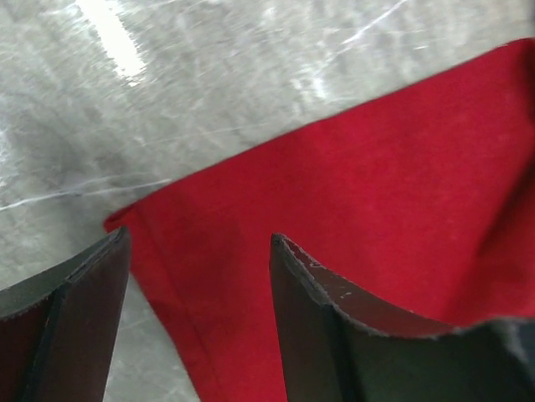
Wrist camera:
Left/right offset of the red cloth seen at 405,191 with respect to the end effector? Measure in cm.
Right by 11.2 cm.
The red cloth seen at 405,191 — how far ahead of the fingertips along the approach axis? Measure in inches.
2.3 in.
